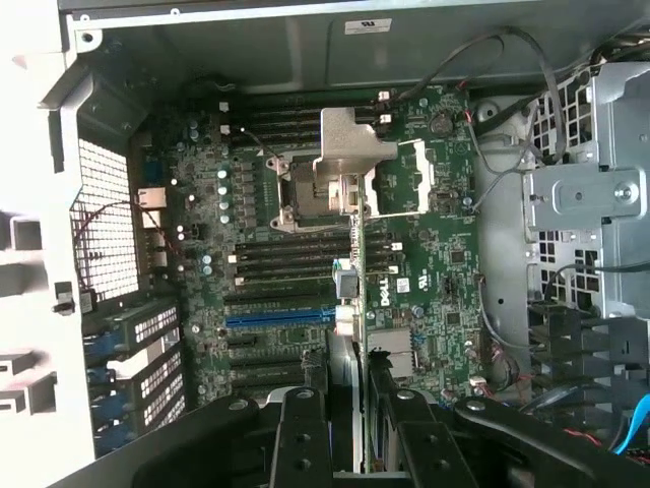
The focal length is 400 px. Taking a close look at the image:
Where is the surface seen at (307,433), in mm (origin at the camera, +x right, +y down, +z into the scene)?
(-4, 39, 84)

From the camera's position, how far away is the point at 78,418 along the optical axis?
227mm

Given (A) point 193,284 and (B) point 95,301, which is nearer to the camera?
(B) point 95,301

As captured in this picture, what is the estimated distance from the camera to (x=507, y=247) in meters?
0.396

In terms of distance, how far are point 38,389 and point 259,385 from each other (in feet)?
0.659

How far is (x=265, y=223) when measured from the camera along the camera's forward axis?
374 millimetres

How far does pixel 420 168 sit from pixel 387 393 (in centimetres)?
25.0

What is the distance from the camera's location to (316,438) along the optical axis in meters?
0.082

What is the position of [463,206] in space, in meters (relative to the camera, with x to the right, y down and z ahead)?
(0.132, -0.040, 0.377)

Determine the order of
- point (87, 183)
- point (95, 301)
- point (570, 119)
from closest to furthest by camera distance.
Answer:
point (95, 301) < point (87, 183) < point (570, 119)

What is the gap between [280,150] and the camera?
1.219 ft

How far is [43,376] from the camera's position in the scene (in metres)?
0.385

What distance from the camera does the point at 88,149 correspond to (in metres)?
0.276

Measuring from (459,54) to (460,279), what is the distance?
19.5 centimetres

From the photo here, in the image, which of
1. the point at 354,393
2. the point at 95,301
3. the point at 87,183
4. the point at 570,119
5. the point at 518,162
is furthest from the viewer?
the point at 518,162

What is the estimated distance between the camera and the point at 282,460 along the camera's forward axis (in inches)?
2.94

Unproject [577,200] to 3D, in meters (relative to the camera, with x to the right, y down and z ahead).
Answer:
(0.190, -0.036, 0.297)

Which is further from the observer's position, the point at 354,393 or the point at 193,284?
the point at 193,284

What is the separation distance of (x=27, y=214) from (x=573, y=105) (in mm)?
501

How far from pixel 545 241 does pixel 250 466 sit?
365 mm

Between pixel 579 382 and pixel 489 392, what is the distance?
83 millimetres

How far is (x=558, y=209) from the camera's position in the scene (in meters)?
0.297

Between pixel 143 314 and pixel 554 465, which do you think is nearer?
pixel 554 465
